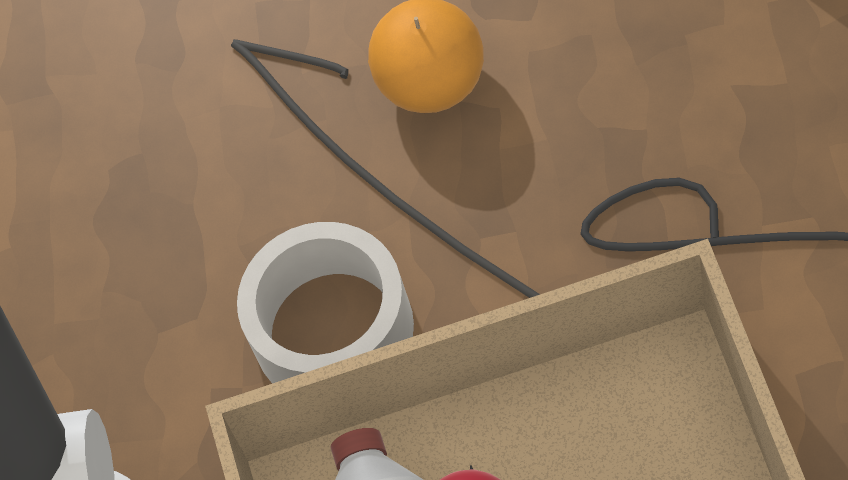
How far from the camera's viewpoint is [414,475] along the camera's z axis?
4.465 ft

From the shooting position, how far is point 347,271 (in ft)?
4.850

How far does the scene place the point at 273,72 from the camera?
155.7cm

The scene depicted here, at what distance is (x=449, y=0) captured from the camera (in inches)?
61.54

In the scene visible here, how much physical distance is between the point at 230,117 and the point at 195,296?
0.127 metres

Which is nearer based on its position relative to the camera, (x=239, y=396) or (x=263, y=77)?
(x=239, y=396)

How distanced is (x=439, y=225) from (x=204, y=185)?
0.154 meters

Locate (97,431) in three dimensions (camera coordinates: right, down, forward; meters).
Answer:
(-0.177, 0.104, 1.318)

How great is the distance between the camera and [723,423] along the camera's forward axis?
140.0 cm

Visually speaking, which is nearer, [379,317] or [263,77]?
[379,317]

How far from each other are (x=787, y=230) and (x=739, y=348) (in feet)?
0.449

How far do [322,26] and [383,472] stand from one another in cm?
34.6

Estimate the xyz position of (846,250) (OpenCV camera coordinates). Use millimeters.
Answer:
(251, 6, 1442)

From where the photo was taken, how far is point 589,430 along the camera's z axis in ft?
4.626

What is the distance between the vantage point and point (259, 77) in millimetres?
1557

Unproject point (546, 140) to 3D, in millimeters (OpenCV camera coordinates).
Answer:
(76, -62, 1506)

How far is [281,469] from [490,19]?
1.077ft

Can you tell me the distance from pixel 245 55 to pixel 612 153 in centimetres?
24.9

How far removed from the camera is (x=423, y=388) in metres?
1.417

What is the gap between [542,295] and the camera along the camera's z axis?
137.4cm
